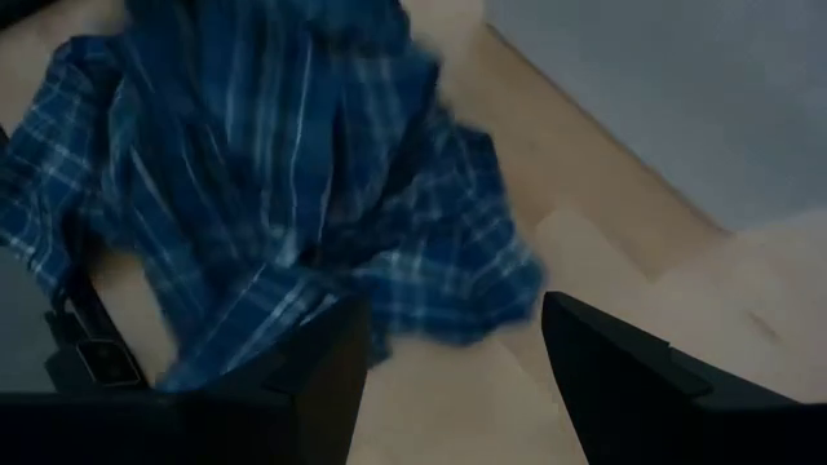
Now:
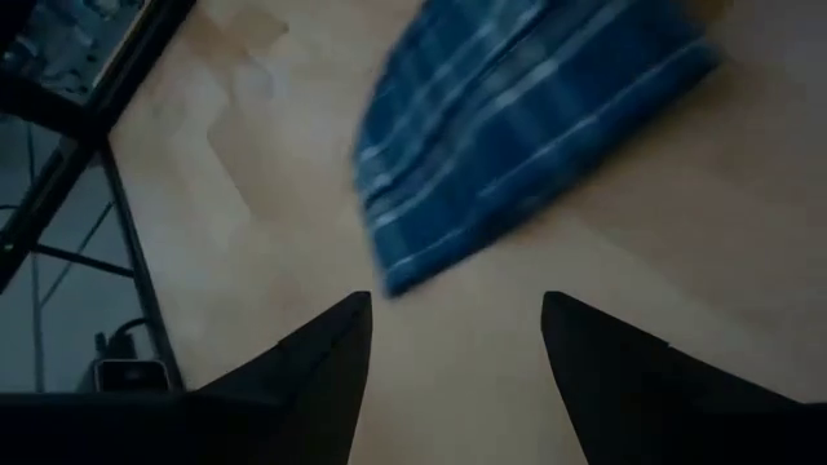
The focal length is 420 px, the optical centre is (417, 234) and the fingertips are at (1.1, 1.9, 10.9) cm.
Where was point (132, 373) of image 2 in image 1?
[102, 352]
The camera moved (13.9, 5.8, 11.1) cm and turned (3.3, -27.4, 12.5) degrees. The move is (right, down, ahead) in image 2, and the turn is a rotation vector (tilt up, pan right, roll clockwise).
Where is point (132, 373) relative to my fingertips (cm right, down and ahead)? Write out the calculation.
Same point in image 1: (102, 352)
Lens distortion: small
Without the rotation = (102, 352) rotated by (-3.3, 27.4, -12.5) degrees = (371, 390)
Parallax in x = 371 - 132 = 239 px
Pixels from centre = 371 - 417 = -46 px
Depth = (focal length * move right - pixels from centre * move ahead) / parallax = (420 * 13.9 - (-46) * 11.1) / 239 = (5838 - (-510.6)) / 239 = 6348.6 / 239 = 26.6 cm
Right of the camera ~ -18.3 cm
Down from the camera ~ 8.9 cm
From the fingertips = (right, down, depth) - fingertips = (-18.3, 8.9, 26.6) - (1.1, 1.9, 10.9) = (-19.4, 7.0, 15.7) cm
Between the fingers? no
